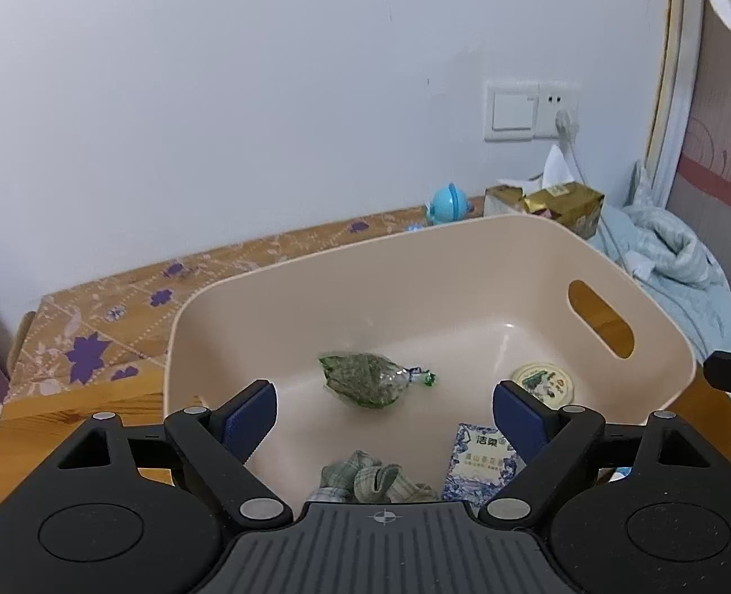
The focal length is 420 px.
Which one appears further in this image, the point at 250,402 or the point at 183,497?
the point at 250,402

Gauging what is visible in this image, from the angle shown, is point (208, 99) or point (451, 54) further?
point (451, 54)

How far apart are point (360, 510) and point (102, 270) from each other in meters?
0.568

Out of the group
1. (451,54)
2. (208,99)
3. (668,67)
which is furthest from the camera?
(668,67)

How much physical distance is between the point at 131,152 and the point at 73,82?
0.119 meters

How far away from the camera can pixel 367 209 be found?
1.847ft

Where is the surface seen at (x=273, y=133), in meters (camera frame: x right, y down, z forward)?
(-0.111, -0.193, 0.463)

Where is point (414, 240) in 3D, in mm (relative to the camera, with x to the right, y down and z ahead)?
(36, -42, 308)

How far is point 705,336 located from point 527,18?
49.7 cm

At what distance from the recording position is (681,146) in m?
0.579

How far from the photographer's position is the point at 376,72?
450mm

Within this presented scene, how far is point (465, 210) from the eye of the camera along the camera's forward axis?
18.98 inches

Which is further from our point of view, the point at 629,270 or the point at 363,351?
the point at 629,270

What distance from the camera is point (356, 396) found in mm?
310

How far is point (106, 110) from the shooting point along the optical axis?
0.377 m

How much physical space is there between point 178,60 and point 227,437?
433 mm

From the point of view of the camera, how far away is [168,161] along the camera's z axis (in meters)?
0.442

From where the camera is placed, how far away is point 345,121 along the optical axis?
0.479 meters

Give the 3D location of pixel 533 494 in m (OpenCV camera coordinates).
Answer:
(0.029, 0.035, 0.063)

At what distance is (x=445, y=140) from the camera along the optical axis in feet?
1.743

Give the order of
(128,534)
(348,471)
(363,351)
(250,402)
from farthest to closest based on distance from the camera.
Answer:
(363,351) > (348,471) > (250,402) > (128,534)

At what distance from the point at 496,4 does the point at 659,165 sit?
0.468 m

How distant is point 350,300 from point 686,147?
70.9 centimetres
